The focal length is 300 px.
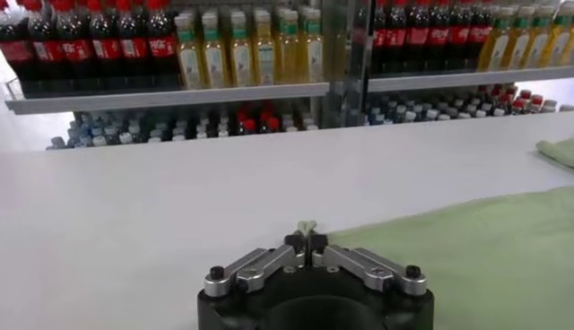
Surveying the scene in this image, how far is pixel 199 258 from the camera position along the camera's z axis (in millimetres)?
217

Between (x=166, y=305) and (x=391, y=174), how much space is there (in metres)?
0.24

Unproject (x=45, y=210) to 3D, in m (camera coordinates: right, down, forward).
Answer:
(-0.218, 0.036, 0.264)

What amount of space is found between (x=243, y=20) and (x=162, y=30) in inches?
8.60

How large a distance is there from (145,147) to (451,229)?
340mm

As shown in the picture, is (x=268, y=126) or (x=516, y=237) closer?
(x=516, y=237)

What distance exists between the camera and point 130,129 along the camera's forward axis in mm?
975

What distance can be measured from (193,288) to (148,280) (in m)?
0.03

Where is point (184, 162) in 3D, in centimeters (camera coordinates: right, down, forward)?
(-11.6, -0.8, 33.3)

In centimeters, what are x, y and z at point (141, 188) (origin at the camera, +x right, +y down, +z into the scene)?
(-14.4, 1.9, 29.2)

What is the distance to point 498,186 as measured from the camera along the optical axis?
0.973 feet

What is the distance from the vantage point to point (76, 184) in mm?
298

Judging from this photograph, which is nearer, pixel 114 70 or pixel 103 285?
pixel 103 285

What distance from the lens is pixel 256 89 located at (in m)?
0.88

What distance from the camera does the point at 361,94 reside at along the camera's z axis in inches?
32.92

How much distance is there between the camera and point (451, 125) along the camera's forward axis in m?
0.43

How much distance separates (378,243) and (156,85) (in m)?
0.83

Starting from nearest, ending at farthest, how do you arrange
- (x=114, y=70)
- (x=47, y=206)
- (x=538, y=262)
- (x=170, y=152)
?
(x=538, y=262) < (x=47, y=206) < (x=170, y=152) < (x=114, y=70)

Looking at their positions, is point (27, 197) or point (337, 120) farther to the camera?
point (337, 120)

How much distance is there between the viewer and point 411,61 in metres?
0.95

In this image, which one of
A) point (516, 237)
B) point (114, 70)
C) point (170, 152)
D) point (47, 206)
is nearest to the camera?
point (516, 237)

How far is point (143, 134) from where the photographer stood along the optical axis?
0.97 meters

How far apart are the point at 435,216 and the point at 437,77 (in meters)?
0.85
